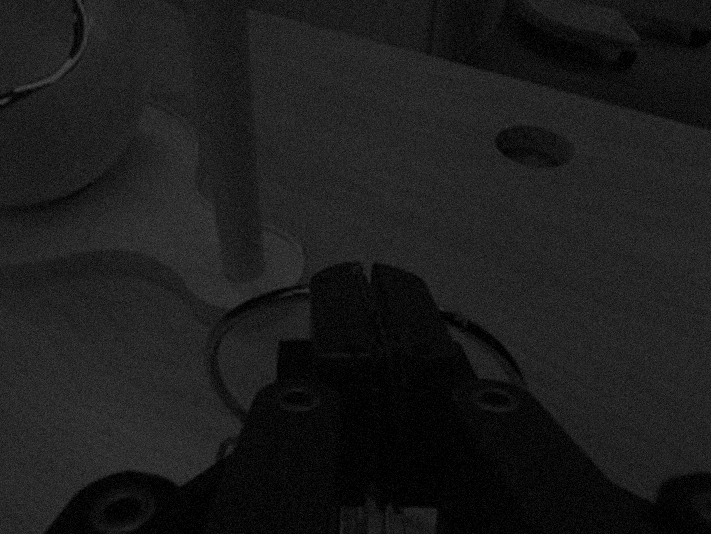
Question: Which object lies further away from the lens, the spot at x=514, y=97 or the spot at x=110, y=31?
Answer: The spot at x=514, y=97.

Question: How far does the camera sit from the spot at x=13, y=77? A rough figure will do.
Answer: ~0.30 metres.

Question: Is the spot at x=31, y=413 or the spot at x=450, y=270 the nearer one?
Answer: The spot at x=31, y=413.

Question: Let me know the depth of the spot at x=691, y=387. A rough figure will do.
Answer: ~0.24 metres.

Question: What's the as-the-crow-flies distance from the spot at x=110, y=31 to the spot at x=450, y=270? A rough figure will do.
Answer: ~0.20 metres.

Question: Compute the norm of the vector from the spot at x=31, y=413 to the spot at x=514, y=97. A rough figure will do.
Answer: ~0.37 metres.

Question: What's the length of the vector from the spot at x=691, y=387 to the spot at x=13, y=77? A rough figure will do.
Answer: ~0.38 metres.

